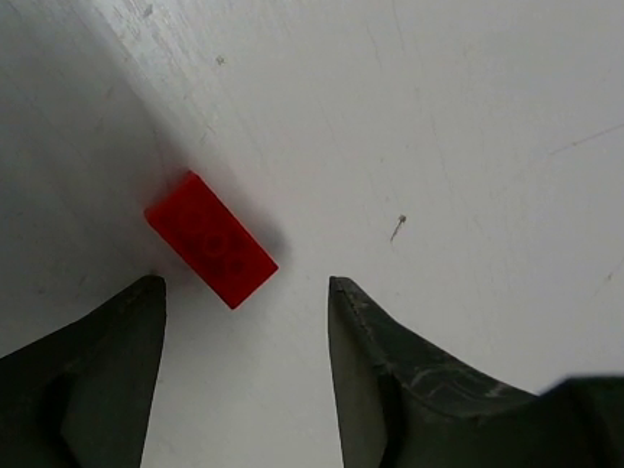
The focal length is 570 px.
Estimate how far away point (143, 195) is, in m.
0.14
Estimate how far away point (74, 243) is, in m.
0.13
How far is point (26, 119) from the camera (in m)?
0.12
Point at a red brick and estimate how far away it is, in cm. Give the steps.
Location: (213, 239)
Edges: (166, 191), (255, 290)
Span in pixels = √((255 - 166)² + (290 - 191)²) = 133 px
True span ≈ 3.5 cm
Distance = focal length · true span / span in pixels = 570 · 3.5 / 133 = 15.0 cm
